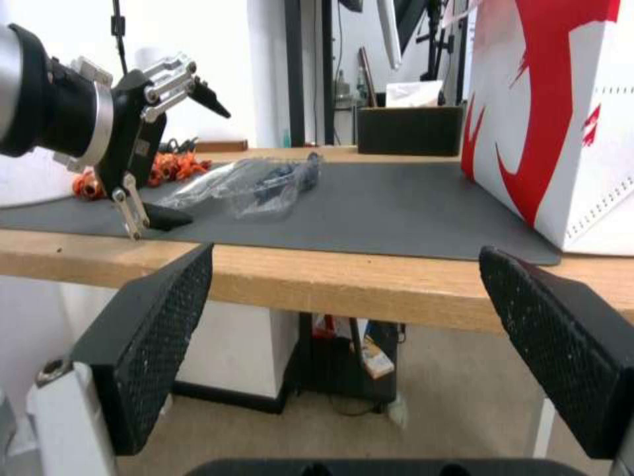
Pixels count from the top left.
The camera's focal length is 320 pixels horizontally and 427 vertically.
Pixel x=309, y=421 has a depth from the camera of 46.1 in.
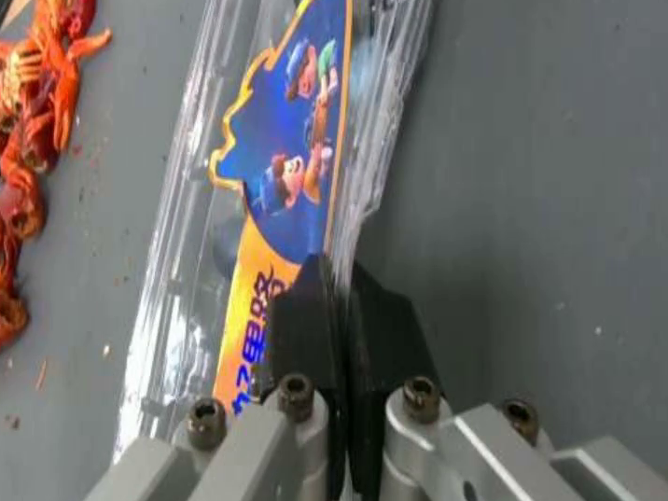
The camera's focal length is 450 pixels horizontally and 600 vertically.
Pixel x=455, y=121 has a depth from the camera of 5.8 in.
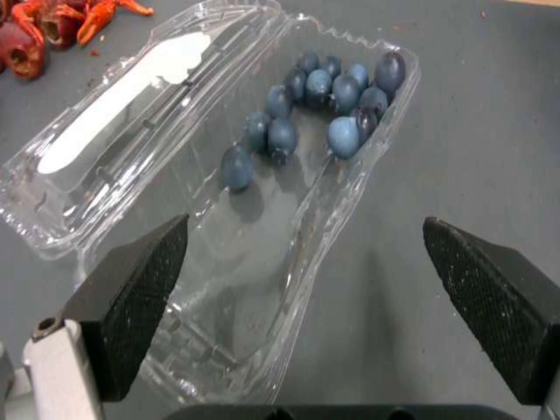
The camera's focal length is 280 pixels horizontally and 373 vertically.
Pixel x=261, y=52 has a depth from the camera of 9.3 in.
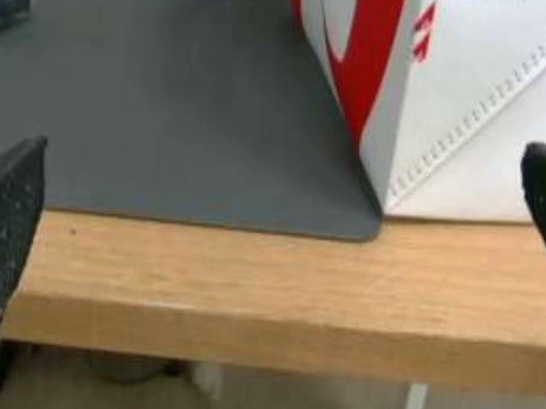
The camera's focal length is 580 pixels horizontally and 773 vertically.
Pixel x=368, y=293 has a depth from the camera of 10.6 in.
